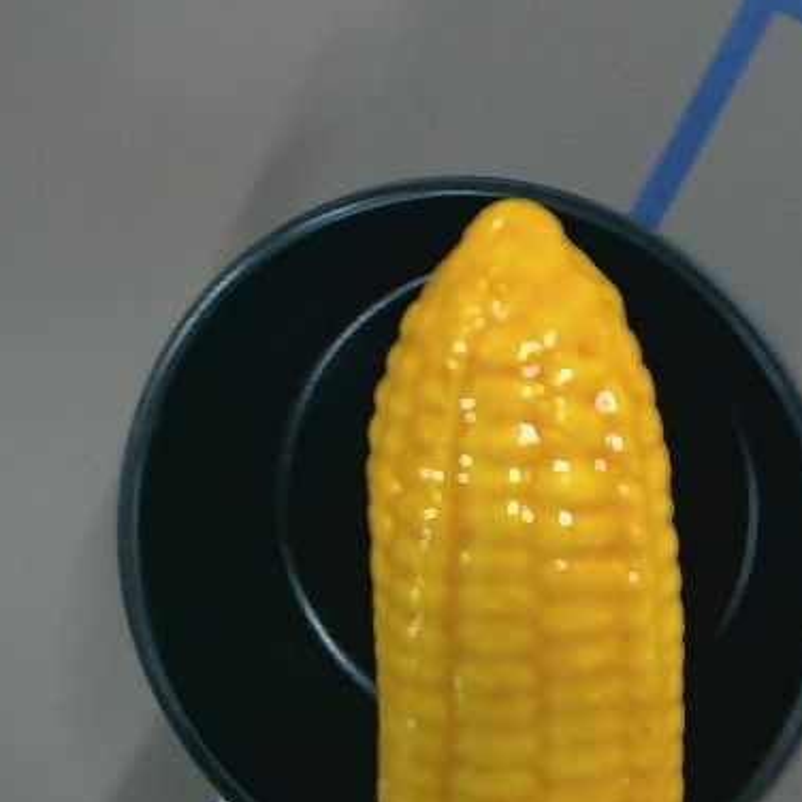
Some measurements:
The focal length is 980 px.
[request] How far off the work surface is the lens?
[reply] 31 cm.
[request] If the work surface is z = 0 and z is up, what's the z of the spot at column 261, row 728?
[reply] 6 cm.
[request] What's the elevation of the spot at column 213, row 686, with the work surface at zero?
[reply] 7 cm.
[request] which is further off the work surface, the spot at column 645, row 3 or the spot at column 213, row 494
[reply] The spot at column 213, row 494.
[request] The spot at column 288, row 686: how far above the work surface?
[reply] 3 cm.
